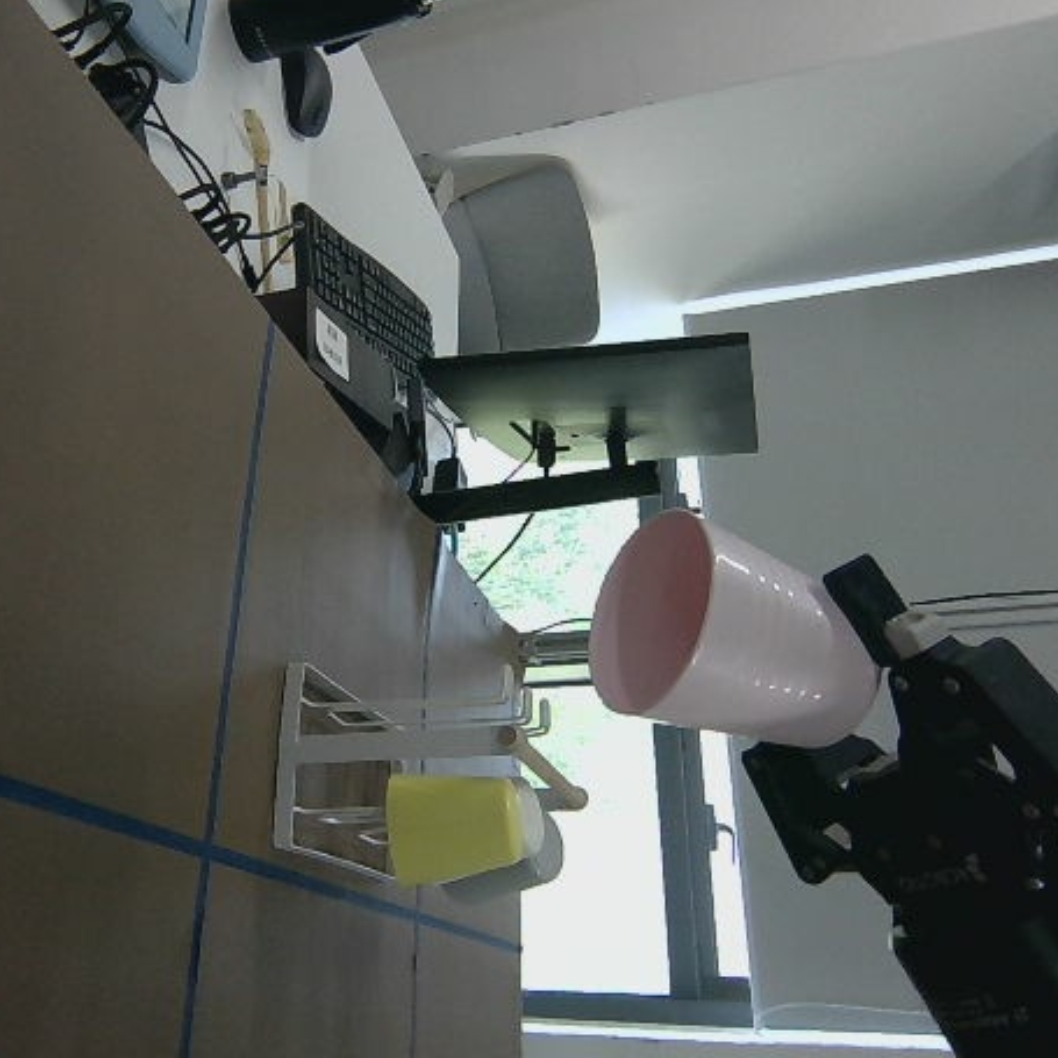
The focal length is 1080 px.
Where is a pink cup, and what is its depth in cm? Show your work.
Position in the image: (712, 638)
Endpoints: (597, 599), (869, 661)
Size in pixels = sqrt((869 - 597)^2 + (661 - 599)^2) = 279 px
Physical size ≈ 11.5 cm
Depth = focal length * physical size / size in pixels = 1080 * 11.5 / 279 = 44.5 cm
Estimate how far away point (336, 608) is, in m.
0.899
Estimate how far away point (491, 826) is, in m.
0.714
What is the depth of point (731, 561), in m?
0.423
